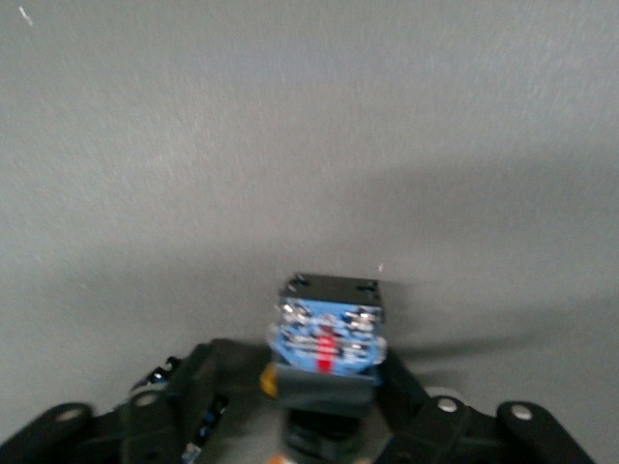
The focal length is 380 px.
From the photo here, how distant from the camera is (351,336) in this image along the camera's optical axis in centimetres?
11.8

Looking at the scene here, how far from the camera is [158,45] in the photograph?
14.0cm

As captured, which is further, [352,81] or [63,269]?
[63,269]

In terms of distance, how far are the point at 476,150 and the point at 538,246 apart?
0.136ft

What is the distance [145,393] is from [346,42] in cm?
13.4

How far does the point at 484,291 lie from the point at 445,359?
3.1 cm

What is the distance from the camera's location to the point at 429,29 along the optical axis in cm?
12.7

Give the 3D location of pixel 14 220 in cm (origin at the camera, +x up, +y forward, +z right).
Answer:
(0.5, 16.0, -12.8)

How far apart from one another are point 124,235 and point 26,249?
4.8 centimetres

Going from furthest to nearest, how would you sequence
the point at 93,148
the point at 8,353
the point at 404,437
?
the point at 8,353 → the point at 93,148 → the point at 404,437

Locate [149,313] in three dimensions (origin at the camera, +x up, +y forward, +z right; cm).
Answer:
(-3.4, 15.9, -6.9)

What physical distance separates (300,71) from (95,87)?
8.2 centimetres

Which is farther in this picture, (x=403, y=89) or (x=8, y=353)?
(x=8, y=353)

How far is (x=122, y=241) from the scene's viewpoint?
0.155 m

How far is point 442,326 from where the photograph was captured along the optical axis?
0.471ft

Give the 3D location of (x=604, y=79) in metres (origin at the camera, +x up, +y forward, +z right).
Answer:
(0.051, 0.123, 0.097)

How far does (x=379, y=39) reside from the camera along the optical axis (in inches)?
5.09

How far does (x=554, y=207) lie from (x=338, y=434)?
0.111 meters

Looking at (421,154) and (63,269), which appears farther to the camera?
(63,269)

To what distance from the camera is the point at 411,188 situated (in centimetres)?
13.7

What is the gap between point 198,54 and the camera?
5.44 inches

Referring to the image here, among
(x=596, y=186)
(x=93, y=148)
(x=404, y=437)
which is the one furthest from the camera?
(x=93, y=148)

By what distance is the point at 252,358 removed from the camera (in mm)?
156
